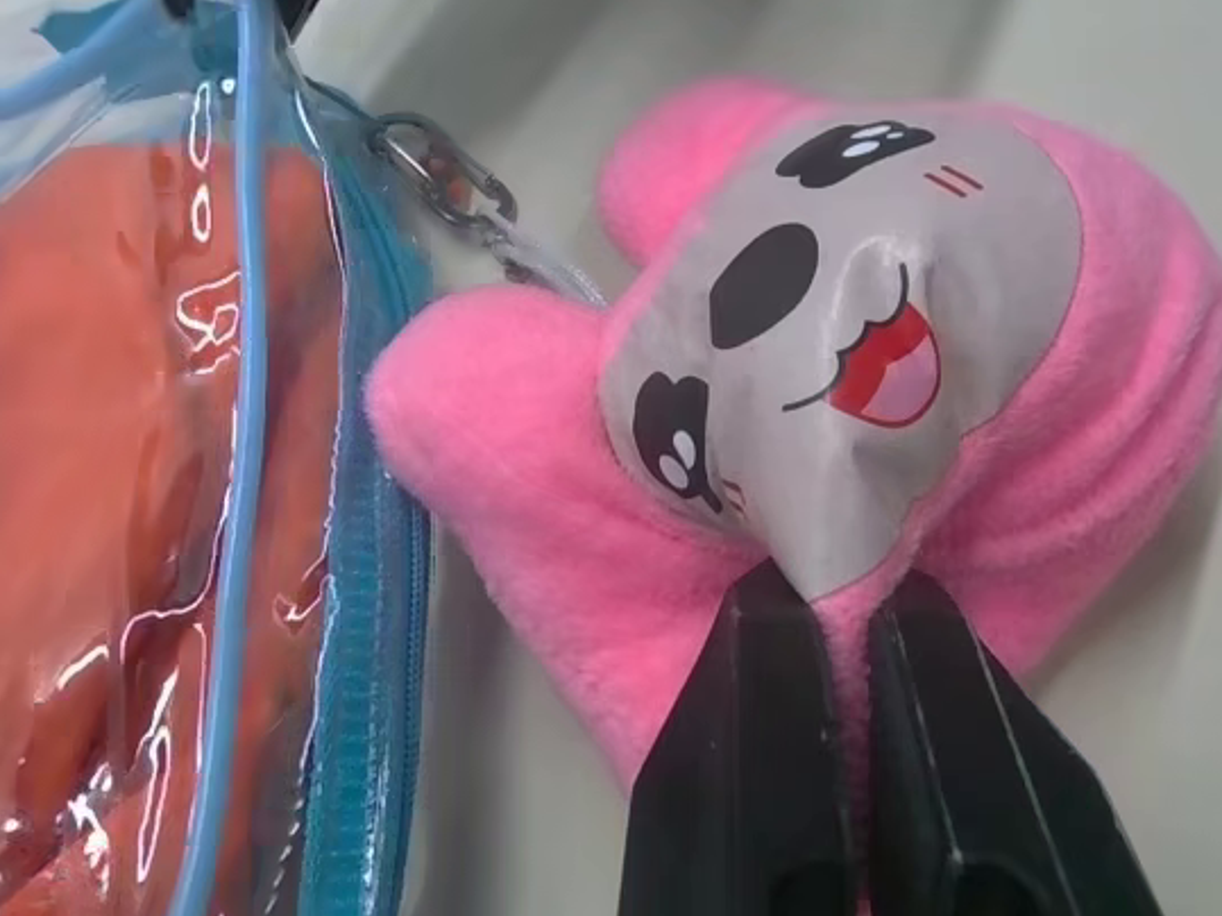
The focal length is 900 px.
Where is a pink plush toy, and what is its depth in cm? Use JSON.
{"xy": [917, 336], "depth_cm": 7.9}
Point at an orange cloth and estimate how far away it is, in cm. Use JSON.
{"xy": [141, 620], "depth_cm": 11.4}
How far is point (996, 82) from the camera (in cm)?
15.6
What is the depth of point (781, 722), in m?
0.066
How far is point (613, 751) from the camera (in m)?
0.104
